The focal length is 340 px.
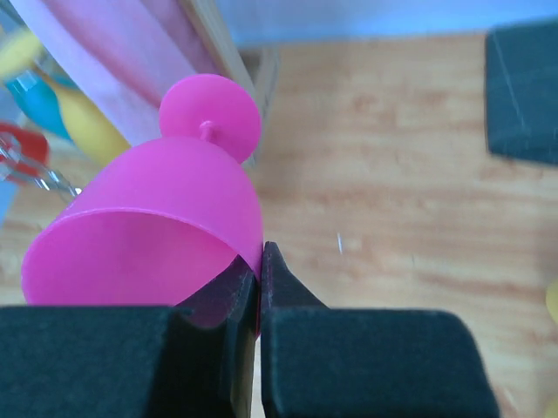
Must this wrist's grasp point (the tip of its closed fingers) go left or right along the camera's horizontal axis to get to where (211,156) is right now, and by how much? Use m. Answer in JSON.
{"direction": "left", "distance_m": 0.021}

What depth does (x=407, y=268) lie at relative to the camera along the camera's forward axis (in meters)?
0.483

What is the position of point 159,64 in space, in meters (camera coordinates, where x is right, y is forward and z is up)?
(-0.123, 0.352, 0.149)

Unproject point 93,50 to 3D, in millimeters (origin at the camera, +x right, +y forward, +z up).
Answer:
(-159, 293, 137)

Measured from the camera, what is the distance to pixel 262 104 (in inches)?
24.56

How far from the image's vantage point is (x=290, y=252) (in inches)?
21.12

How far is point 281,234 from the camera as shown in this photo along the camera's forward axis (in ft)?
1.805

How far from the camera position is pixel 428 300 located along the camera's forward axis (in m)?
0.462

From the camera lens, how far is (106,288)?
14.8cm

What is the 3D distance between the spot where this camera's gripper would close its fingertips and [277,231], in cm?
40.5

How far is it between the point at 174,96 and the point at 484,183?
46.2cm

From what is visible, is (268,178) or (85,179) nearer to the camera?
(268,178)

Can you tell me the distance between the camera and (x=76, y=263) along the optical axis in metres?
0.138

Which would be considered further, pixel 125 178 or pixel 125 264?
pixel 125 264

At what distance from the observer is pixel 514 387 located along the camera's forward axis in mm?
406

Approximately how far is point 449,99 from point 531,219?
0.746 feet

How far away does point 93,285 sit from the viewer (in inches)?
5.68

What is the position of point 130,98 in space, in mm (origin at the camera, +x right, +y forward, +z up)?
(-135, 311, 100)

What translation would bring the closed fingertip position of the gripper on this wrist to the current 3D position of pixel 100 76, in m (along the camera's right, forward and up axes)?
(-0.148, 0.146, 0.134)

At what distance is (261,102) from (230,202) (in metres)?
0.536

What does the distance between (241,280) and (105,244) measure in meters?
0.085

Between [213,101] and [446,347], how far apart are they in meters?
0.232

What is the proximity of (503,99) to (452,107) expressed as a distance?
70 millimetres

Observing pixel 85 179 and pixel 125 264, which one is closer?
pixel 125 264

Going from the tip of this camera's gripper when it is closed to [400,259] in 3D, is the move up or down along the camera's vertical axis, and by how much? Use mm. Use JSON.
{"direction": "down", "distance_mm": 56}

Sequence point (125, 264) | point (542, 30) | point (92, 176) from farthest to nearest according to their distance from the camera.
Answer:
point (92, 176) > point (542, 30) > point (125, 264)

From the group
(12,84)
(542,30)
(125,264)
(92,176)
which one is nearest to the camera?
(125,264)
